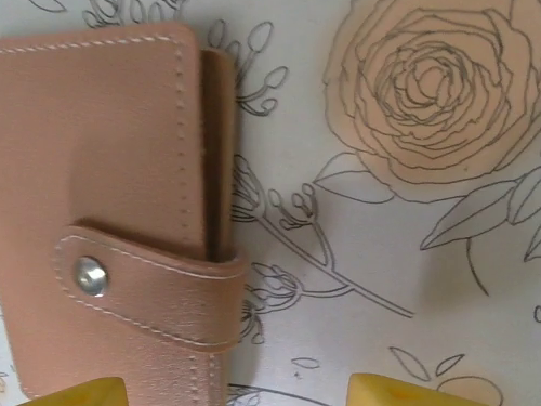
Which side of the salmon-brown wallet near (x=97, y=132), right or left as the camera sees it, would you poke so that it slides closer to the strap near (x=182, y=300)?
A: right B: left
B
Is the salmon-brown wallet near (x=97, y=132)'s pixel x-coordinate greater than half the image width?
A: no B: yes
A
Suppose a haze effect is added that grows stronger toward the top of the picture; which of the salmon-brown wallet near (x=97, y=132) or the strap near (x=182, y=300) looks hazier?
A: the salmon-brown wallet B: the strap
A
